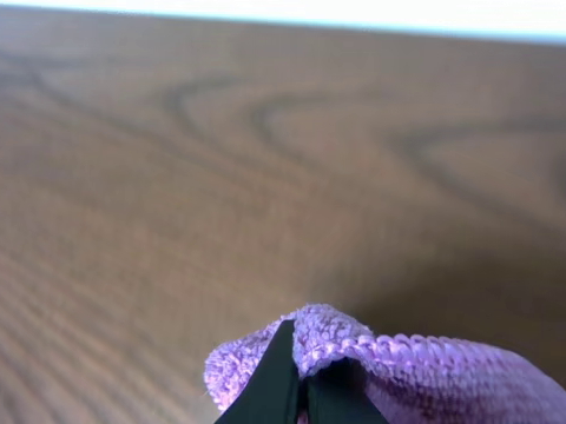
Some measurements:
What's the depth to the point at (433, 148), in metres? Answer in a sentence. The distance between the lens and the point at (433, 148) is 0.229 metres.
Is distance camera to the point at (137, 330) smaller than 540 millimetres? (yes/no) Yes
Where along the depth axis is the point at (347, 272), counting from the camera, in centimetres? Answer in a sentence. The range from the camera to the point at (347, 272) is 21.1 centimetres.
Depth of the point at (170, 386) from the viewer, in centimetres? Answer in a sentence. The camera sees the point at (170, 386) at a depth of 21.1 centimetres.
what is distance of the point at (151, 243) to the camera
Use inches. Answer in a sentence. From the viewpoint of this photo, the point at (151, 243) is 10.2 inches away.
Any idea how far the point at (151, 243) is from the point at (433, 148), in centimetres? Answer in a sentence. The Euclidean distance from the point at (151, 243) to the point at (433, 148) measures 19.1 centimetres.
